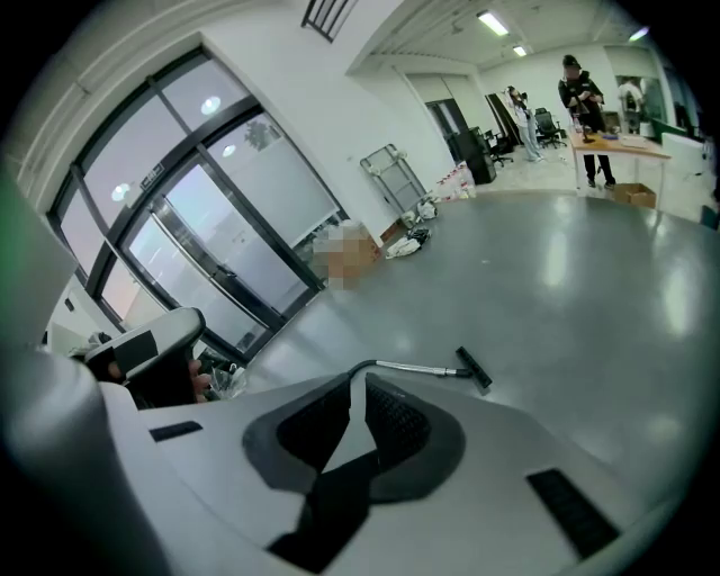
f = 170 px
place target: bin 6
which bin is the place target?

bin 6

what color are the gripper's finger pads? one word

black

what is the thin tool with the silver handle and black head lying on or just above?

the grey tabletop

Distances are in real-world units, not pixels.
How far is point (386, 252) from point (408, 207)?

Approx. 2.4 ft.

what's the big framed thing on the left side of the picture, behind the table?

glass doors and windows

